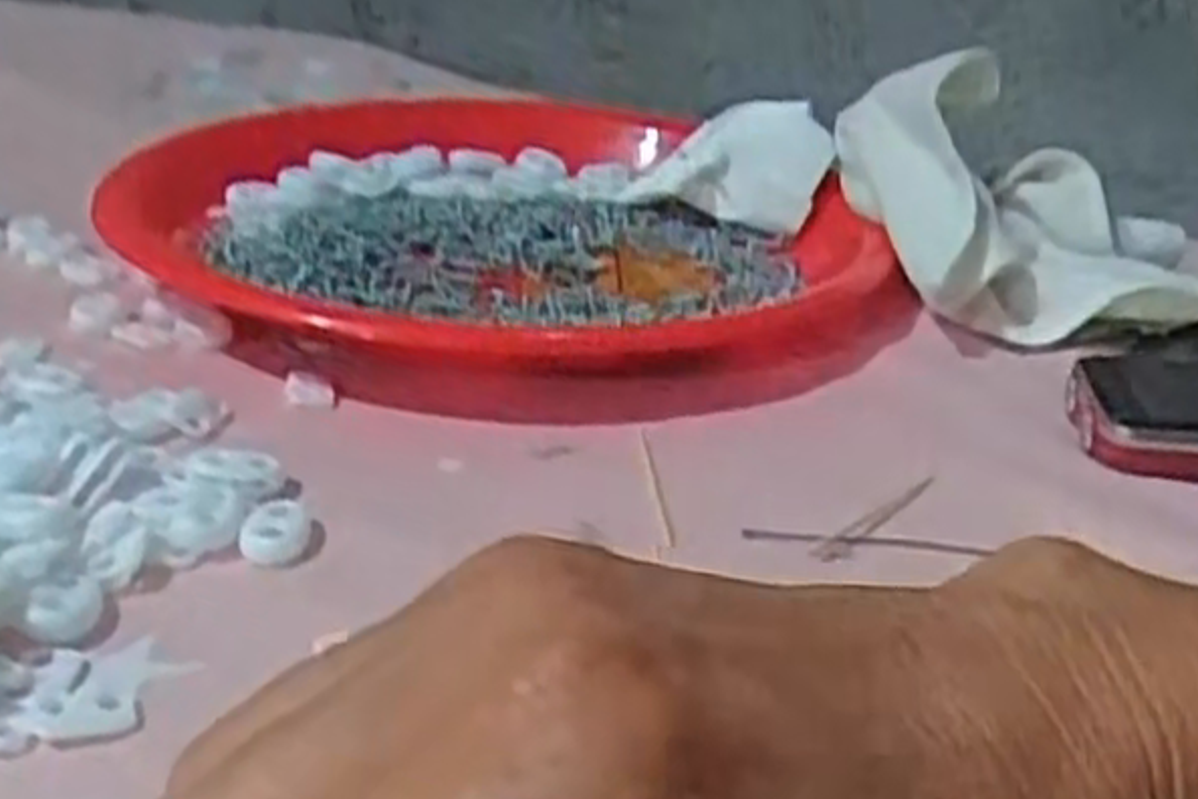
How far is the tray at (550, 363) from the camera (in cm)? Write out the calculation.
Endpoints: (109, 249), (894, 249)
Real size ~ 26.7 cm
Apparent size = 894 - 109 = 785 px
Focal length ~ 1490 px
Distance = focal length * real size / apparent size = 1490 * 26.7 / 785 = 50.7 cm
